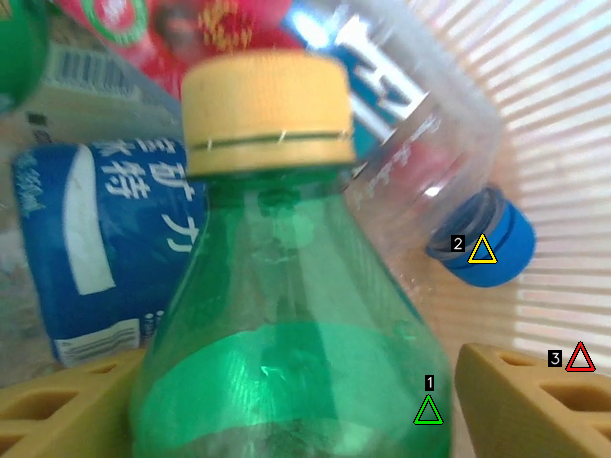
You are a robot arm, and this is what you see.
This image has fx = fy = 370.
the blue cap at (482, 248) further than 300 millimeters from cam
No
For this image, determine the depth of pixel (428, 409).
69 millimeters
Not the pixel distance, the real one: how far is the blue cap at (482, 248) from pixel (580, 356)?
42 millimeters
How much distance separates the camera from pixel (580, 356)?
111 millimeters
